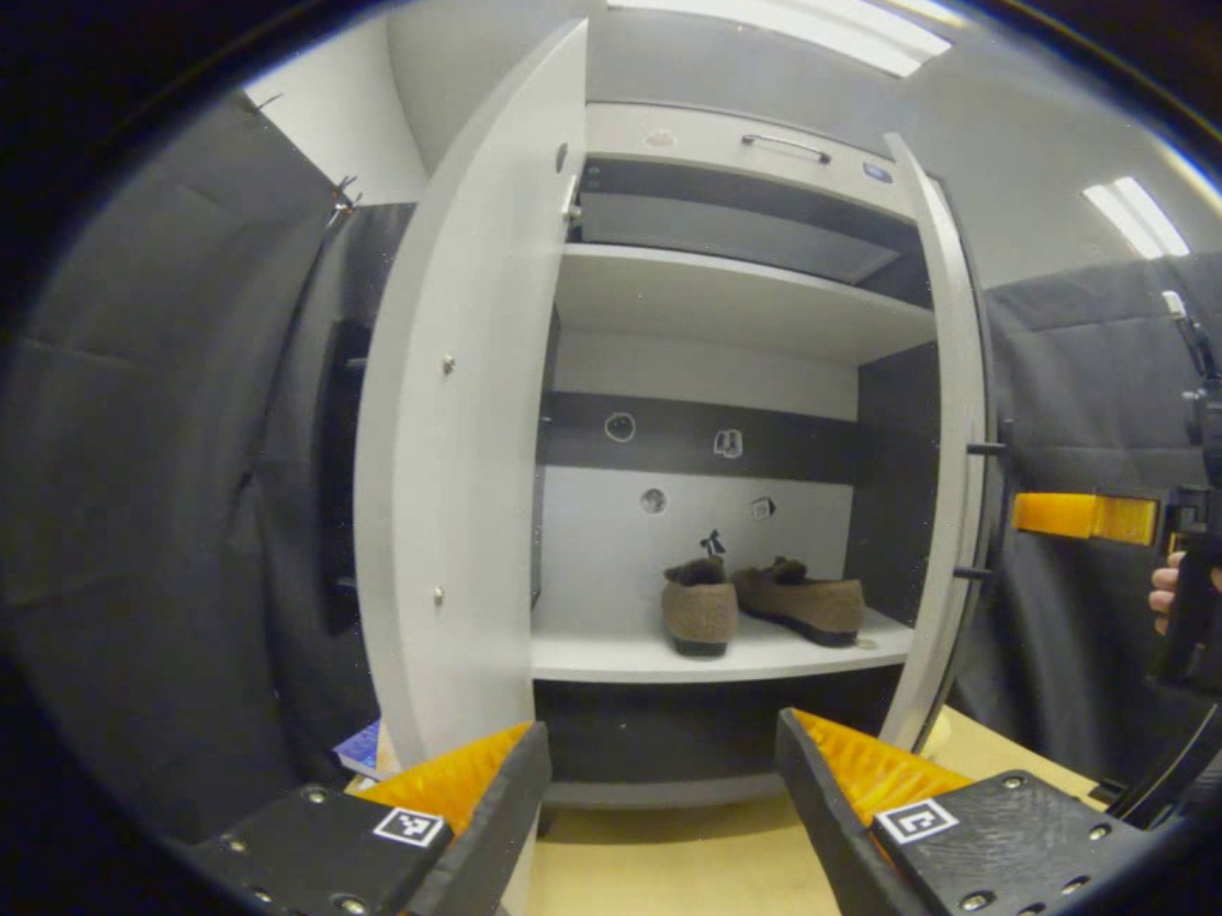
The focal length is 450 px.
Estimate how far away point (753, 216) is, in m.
0.502
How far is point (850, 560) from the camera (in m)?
0.710
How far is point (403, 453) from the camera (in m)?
0.132
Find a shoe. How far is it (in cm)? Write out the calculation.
Position in the image: (701, 595)
Edge pixels: (663, 606), (736, 606)
Apparent span = 736 - 663 = 73 px
Real span ≈ 7.9 cm
Distance = focal length · real span / apparent span = 450 · 7.9 / 73 = 48.7 cm
